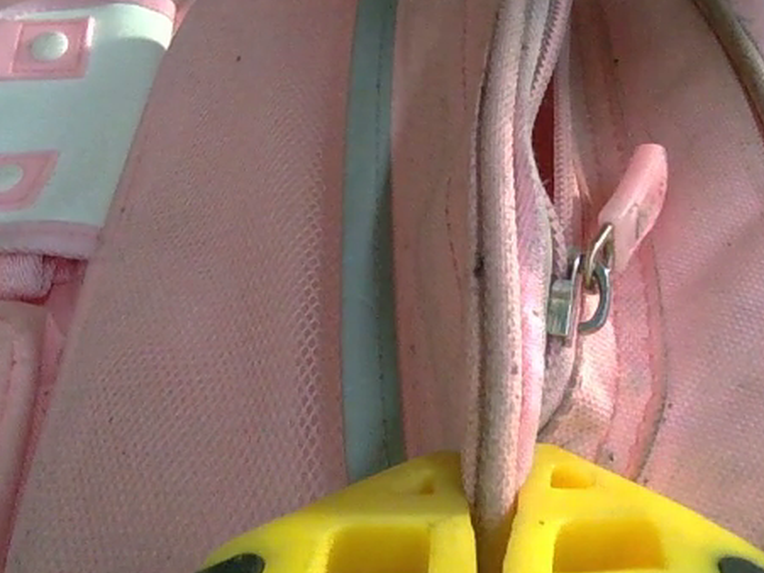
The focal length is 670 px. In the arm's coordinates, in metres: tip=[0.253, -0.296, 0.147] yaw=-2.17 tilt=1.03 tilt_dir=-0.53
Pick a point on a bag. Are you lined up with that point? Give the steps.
Bag: pixel (481, 170)
Where the gripper would land if lowered straight down: (471, 486)
Error right in the image ~ 0.005 m
Error up in the image ~ 0.037 m
Image right, in the arm's axes = (cos(yaw), sin(yaw)) = (cos(-2.17), sin(-2.17)) = (-0.564, -0.826)
Image up, in the arm's axes = (-sin(yaw), cos(yaw)) = (0.826, -0.564)
Move = error right * image right + error up * image up = 0.005 * (-0.564, -0.826) + 0.037 * (0.826, -0.564) = (0.028, -0.025) m
New position = tip + move = (0.253, -0.296) + (0.028, -0.025) = (0.281, -0.321) m
Distance to move = sqrt(0.028**2 + (-0.025)**2) = 0.038 m
Lined up (within 0.02 m)? 0.038 >= 0.02, so no
